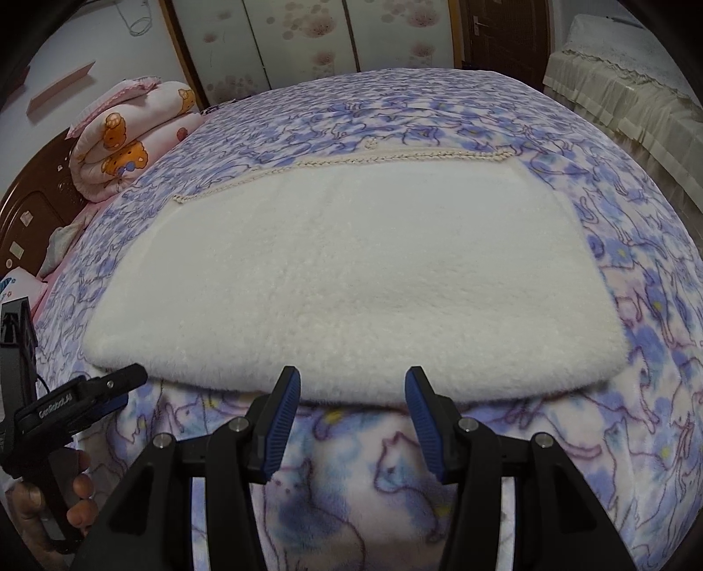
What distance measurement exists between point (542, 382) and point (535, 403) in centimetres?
1.7

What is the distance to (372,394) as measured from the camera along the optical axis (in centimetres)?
15.2

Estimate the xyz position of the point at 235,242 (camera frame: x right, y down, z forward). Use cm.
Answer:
(-11.1, -5.7, 23.6)

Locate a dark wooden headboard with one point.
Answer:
[26, 206]

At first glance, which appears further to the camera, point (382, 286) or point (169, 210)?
point (169, 210)

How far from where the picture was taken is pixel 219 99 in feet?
5.325

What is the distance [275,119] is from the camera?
619 mm

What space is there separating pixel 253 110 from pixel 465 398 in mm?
1188

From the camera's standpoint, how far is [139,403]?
0.191 meters

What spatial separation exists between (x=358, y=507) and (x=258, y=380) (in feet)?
0.338

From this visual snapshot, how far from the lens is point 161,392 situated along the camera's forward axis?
0.634 feet

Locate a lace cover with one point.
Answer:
(623,88)

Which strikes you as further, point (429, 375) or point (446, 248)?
point (446, 248)

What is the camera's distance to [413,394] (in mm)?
105

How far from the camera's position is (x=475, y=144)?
325mm

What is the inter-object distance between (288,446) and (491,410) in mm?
134

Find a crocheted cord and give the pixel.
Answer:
[395, 156]

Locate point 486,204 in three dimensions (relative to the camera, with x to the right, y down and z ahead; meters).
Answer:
(0.134, -0.098, 0.232)

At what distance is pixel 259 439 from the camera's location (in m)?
0.071

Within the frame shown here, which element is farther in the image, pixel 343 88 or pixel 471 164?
pixel 343 88
